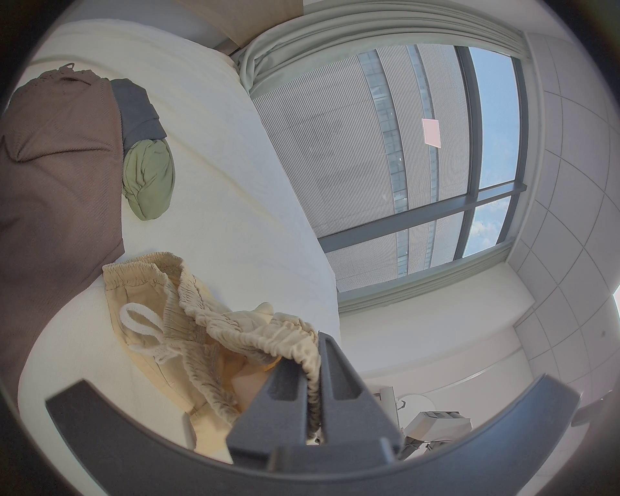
Measured from the camera, point (313, 264) is 105.0 cm away.
From the lens, point (173, 196) is about 24.5 cm away.
From where the picture was taken, point (334, 326) is about 108.5 cm away.
The offset in depth of point (283, 110) relative to point (223, 211) is 51.4 cm.
As far as I can tell, point (399, 284) is 172.7 cm from the camera.
